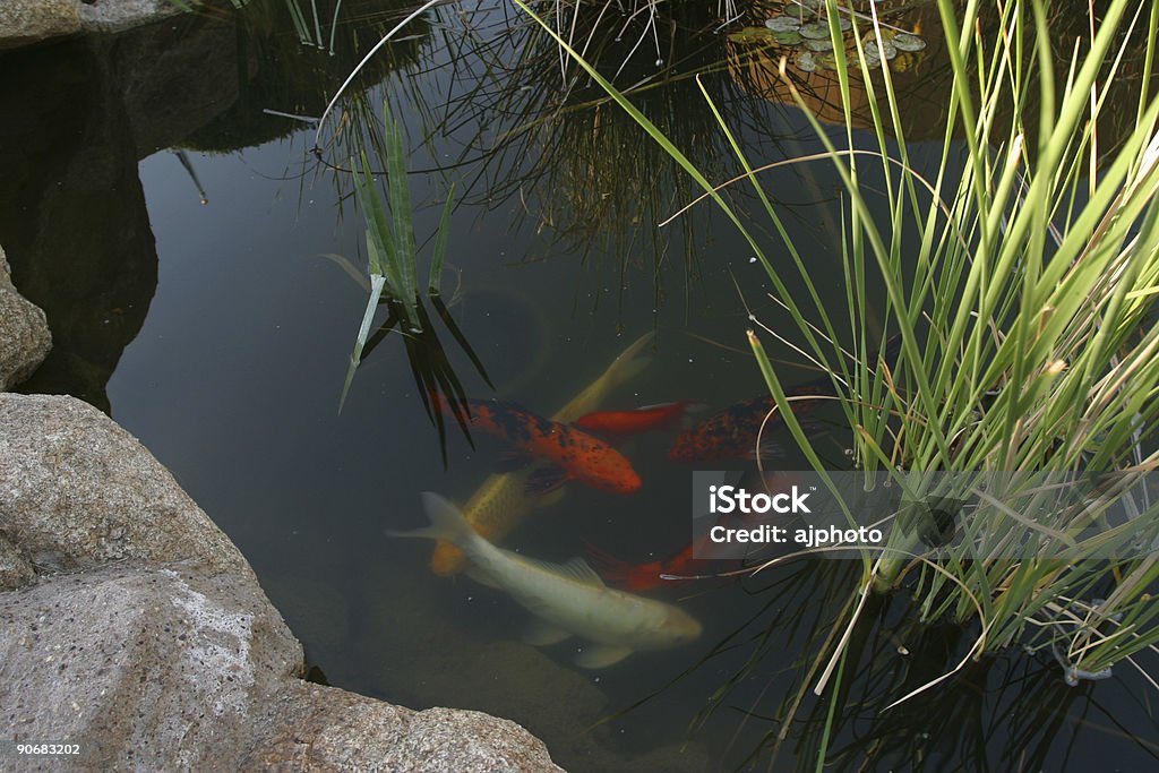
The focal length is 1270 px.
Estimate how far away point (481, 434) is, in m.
1.746
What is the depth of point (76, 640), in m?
1.310
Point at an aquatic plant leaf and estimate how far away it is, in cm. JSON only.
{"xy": [363, 334], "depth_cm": 174.8}
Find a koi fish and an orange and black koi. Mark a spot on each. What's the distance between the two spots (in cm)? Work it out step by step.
Koi fish: at (564, 594), depth ≈ 155.4 cm
Orange and black koi: at (549, 446), depth ≈ 171.2 cm
Offset across the image ≈ 17.6 cm
Depth offset = 171.2 − 155.4 = 15.8 cm
Distance = √(offset across the image² + depth offset²) = √(17.6² + 15.8²) = 23.7 cm
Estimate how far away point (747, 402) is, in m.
1.715
